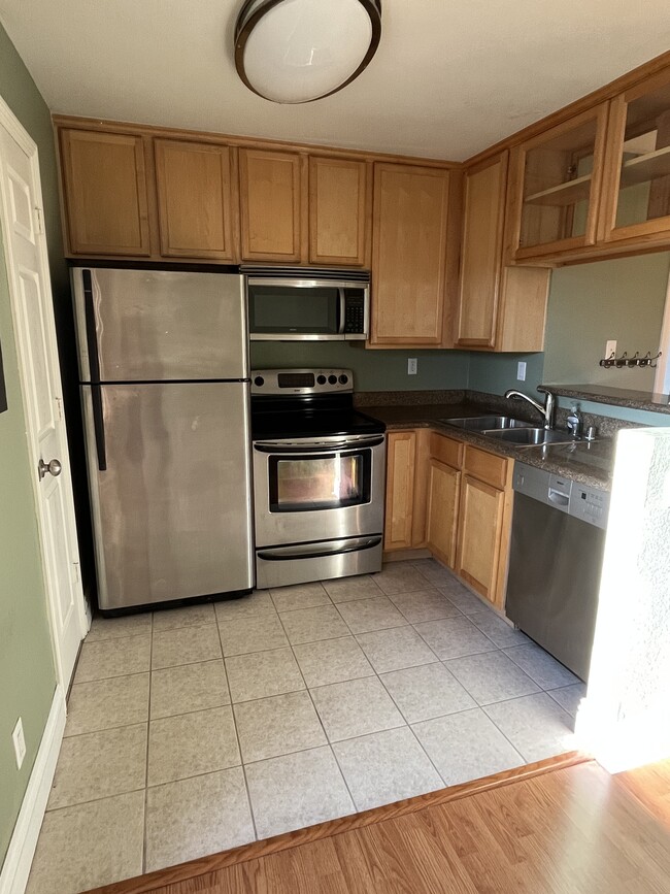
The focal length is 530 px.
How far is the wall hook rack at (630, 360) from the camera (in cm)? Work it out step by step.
Edges: (599, 361), (658, 360)
True size: about 33.5 cm
Apparent size = sqrt((658 - 599)^2 + (361 - 360)^2) = 59 px
Depth = focal length * true size / apparent size = 530 * 33.5 / 59 = 300.9 cm
